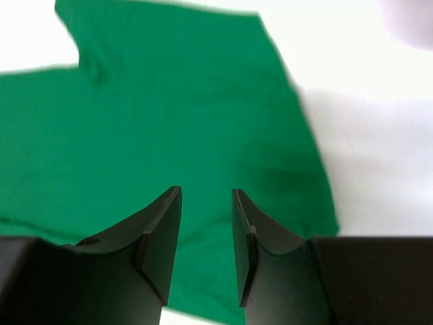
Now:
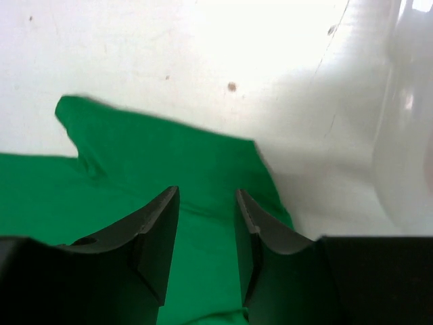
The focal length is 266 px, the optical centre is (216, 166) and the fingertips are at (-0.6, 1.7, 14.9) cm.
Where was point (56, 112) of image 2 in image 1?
[56, 8]
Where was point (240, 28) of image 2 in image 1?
out of view
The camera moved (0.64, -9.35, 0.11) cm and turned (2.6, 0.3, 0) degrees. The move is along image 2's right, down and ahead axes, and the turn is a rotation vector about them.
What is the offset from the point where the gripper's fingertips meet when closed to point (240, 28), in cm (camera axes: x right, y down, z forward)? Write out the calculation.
In image 1: out of view, so can't triangulate
Depth ≈ 18.3 cm
Right of the camera = (x - centre x) × depth / focal length = (240 - 216) × 18.3 / 266 = 1.7 cm
Down from the camera = (y - centre y) × depth / focal length = (28 - 166) × 18.3 / 266 = -9.5 cm
From the fingertips = (right, down, depth) - fingertips = (1.7, -9.5, 18.3) - (-0.6, 1.7, 14.9) = (2.3, -11.2, 3.4) cm
Between the fingers? no
